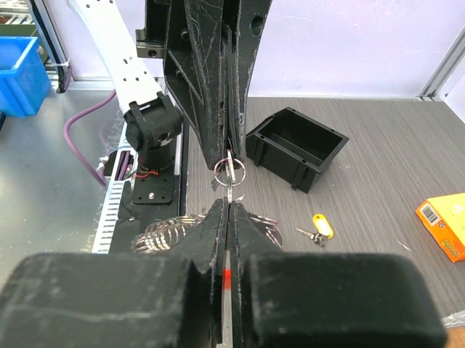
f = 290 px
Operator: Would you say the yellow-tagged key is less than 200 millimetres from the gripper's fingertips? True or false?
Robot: False
